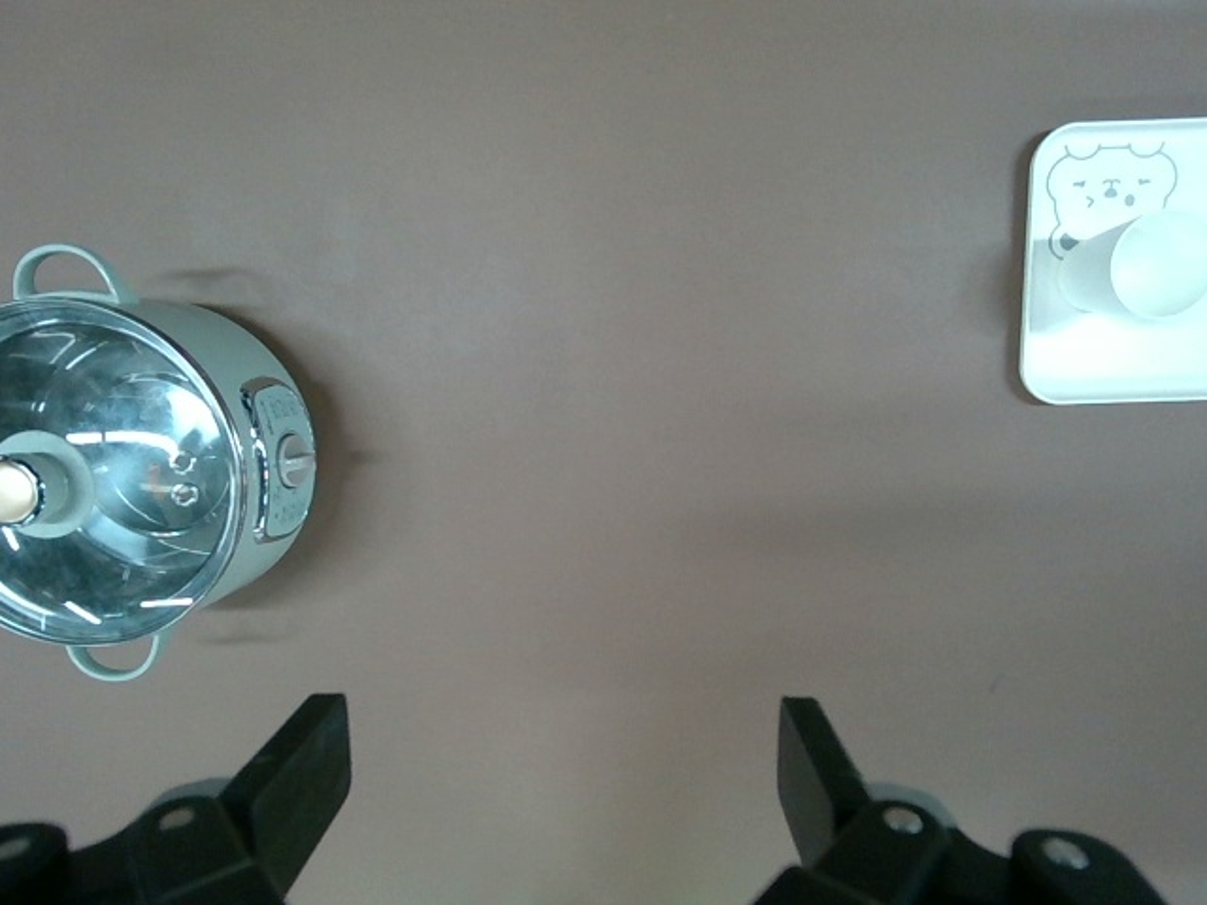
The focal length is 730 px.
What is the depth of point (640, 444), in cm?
62.2
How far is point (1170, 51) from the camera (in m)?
0.568
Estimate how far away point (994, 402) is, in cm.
61.1
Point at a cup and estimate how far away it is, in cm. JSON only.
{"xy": [1141, 268], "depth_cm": 50.9}
